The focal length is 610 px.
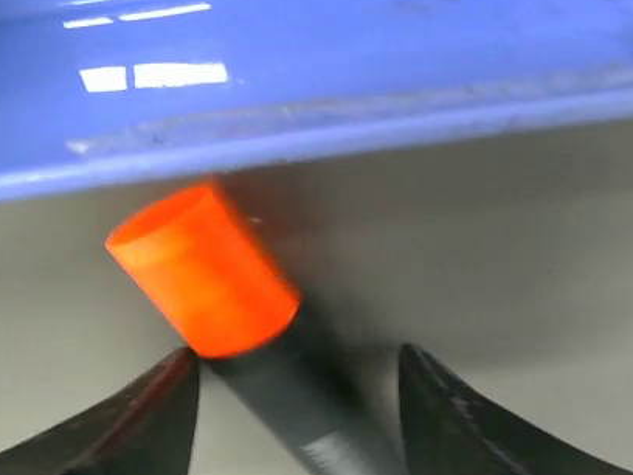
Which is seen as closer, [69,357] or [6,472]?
[6,472]

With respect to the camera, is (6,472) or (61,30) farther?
(61,30)

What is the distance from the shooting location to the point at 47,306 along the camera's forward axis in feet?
0.46

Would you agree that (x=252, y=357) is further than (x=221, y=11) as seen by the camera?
Yes

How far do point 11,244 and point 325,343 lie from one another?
0.244 ft

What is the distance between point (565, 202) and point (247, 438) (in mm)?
101

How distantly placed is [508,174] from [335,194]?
3.7 cm

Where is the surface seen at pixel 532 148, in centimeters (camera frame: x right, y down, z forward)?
(4.5, -1.8, 12.8)

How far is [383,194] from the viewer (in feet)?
0.43

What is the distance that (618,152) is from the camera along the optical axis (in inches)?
5.10

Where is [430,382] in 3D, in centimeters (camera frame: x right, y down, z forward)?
(2.2, 2.8, 11.7)

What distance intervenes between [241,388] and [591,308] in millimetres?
88

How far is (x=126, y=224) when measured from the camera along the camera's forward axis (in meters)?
0.12

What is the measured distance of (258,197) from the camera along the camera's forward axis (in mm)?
130

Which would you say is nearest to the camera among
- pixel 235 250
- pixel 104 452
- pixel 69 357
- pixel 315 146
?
pixel 315 146

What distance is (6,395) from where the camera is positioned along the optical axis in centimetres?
15.2

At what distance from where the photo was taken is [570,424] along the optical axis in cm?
16.9

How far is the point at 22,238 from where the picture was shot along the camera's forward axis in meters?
0.13

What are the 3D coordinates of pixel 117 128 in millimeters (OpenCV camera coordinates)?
(-20, -11, 62)

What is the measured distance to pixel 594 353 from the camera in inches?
6.15

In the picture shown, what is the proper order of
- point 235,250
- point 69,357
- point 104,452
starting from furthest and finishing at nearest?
point 69,357, point 235,250, point 104,452

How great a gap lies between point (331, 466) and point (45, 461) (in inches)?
3.29

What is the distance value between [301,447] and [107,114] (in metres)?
0.10
